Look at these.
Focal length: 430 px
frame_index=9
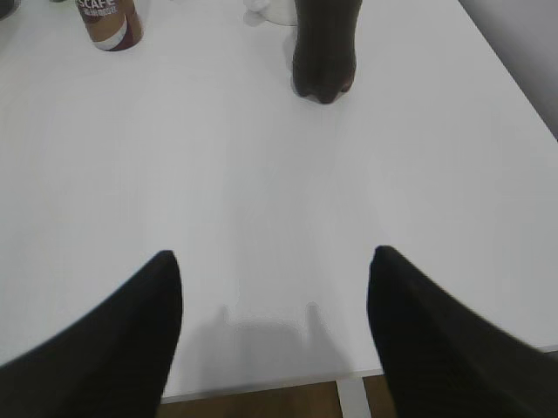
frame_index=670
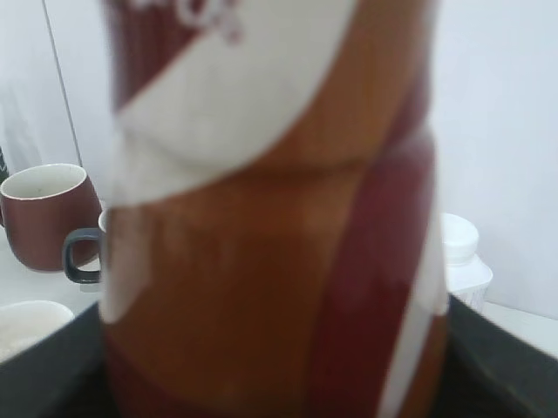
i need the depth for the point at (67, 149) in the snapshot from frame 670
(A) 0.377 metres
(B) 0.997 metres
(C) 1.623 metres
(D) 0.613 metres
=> D
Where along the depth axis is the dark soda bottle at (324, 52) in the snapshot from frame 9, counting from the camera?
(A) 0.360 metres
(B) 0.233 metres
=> A
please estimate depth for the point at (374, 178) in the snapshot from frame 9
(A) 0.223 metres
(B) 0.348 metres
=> B
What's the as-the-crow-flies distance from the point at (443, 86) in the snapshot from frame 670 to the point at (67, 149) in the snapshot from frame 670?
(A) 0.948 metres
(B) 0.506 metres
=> B
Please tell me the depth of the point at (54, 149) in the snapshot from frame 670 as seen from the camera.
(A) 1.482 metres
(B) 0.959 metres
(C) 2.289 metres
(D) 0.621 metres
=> D
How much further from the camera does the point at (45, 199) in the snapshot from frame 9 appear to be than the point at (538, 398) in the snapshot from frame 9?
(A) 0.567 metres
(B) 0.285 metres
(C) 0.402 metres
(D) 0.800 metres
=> B
